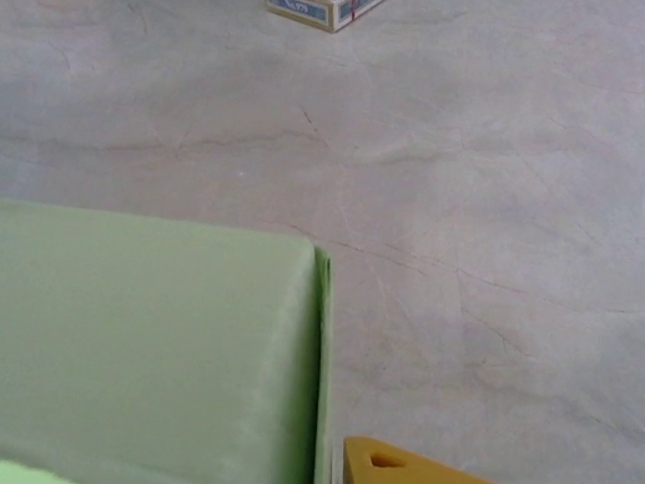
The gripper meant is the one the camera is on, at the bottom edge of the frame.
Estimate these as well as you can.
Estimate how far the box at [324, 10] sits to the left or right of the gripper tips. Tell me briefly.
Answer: For the box at [324, 10]: 0.3cm to the right.
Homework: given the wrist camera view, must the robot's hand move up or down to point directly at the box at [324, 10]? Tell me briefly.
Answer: Up from the camera's view.
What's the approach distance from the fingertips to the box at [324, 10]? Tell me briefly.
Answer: Something like 26.9cm.
